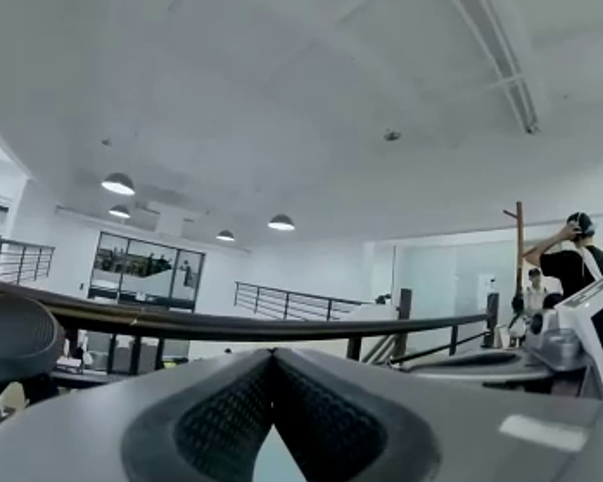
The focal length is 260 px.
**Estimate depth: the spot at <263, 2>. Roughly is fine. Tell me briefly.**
Roughly 2.0 m from the viewpoint.

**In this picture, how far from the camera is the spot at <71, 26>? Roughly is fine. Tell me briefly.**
Roughly 1.8 m from the viewpoint.

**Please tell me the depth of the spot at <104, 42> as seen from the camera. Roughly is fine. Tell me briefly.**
Somewhere near 2.2 m.

